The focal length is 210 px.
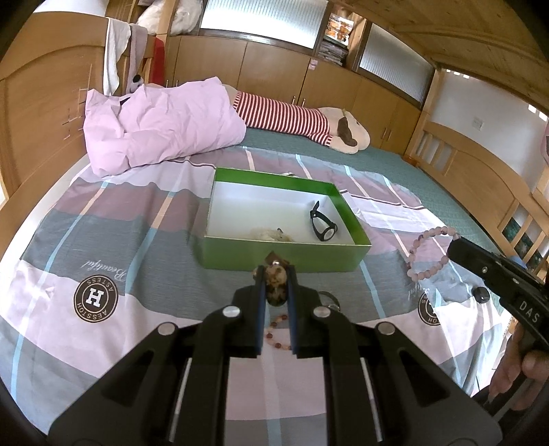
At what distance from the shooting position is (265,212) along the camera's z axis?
1.479 ft

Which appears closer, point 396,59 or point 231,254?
point 231,254

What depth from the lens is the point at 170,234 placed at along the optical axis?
0.34 meters

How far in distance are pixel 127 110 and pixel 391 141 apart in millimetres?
1703

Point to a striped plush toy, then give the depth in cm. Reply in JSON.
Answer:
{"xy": [298, 118], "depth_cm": 99.1}

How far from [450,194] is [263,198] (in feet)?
4.72

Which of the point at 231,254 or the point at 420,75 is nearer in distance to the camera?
the point at 231,254

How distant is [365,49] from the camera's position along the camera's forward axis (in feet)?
3.19

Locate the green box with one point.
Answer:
[281,255]

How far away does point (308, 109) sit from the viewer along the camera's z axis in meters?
1.05

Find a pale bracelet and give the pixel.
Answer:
(269, 235)

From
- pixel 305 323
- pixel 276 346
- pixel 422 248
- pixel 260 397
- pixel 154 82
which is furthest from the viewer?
pixel 154 82

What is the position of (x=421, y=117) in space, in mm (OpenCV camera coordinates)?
(1210, -826, 1275)

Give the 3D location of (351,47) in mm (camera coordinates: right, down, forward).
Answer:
(560, -1241, 1084)

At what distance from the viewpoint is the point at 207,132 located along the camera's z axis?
0.58 meters

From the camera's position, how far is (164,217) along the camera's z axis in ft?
1.20

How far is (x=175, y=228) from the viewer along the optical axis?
0.35 meters

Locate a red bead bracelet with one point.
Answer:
(276, 331)

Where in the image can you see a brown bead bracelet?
(276,283)

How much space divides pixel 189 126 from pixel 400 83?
154.5cm

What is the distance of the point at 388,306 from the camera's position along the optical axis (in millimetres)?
323

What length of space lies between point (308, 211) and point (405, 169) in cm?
106.4

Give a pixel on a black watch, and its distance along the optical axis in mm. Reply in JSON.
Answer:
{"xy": [322, 226], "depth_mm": 460}
